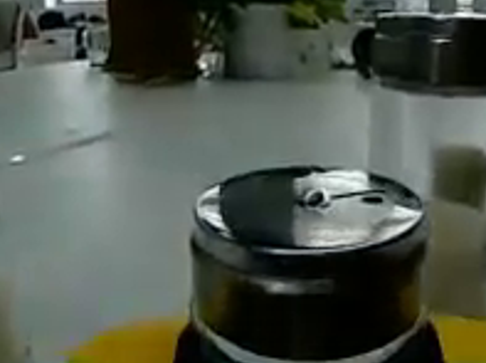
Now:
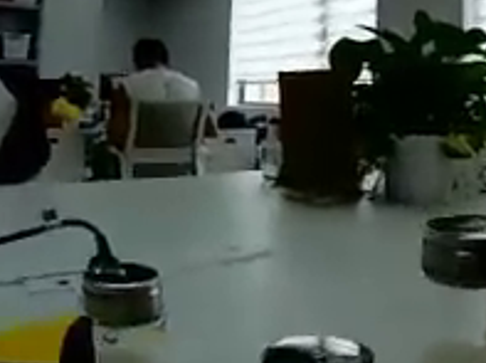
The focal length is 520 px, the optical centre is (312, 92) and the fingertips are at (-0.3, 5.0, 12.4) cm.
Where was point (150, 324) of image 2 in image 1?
out of view
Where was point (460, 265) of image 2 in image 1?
[437, 59]
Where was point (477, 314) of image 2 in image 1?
[467, 134]
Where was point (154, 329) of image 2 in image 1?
out of view
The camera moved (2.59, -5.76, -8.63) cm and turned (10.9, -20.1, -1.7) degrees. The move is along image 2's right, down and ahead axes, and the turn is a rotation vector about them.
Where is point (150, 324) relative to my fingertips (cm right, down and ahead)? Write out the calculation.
In image 1: out of view, so can't triangulate
Depth ~ 23.4 cm
Right of the camera ~ -8.2 cm
Down from the camera ~ 11.7 cm
From the fingertips = (right, down, depth) - fingertips = (-8.2, 11.7, 23.4) - (-0.3, 5.0, 12.4) = (-7.9, 6.7, 11.0) cm
Between the fingers? no
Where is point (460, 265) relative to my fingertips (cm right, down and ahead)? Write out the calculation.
In image 1: (437, 59)
Lens distortion: significant, but it mostly cancels in the depth
With the camera's turn undone = (437, 59) rotated by (-10.9, 20.1, 1.7) degrees = (660, 170)
Shift in x = 660 - 460 = 200 px
Pixels from centre = 660 - 312 = 348 px
Depth = (focal length * move right - pixels from centre * move ahead) / shift = (520 * 2.59 - 348 * (-8.63)) / 200 = (1346.8 - (-3003.24)) / 200 = 4350.04 / 200 = 21.8 cm
Right of the camera ~ 6.6 cm
Down from the camera ~ 7.8 cm
From the fingertips = (right, down, depth) - fingertips = (6.6, 7.8, 21.8) - (-0.3, 5.0, 12.4) = (6.9, 2.8, 9.4) cm
Between the fingers? no
